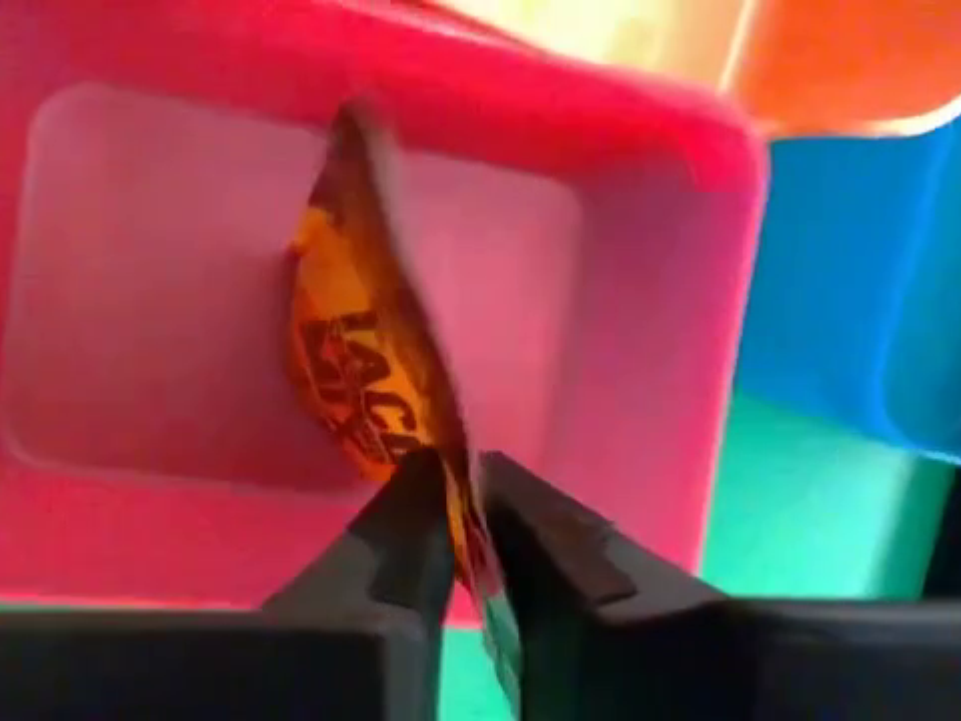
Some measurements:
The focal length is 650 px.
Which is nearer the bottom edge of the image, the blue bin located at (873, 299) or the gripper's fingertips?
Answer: The gripper's fingertips.
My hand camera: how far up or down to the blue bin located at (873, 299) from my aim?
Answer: Up by 1.3 centimeters.
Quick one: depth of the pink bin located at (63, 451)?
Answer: 18.2 centimeters.
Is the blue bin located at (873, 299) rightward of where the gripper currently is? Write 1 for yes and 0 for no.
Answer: 1
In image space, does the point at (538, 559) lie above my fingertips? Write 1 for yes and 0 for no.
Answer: 0.
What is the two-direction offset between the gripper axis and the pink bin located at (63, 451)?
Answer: Left by 10.5 centimeters and down by 3.1 centimeters.
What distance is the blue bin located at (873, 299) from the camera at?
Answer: 16.6 centimeters.
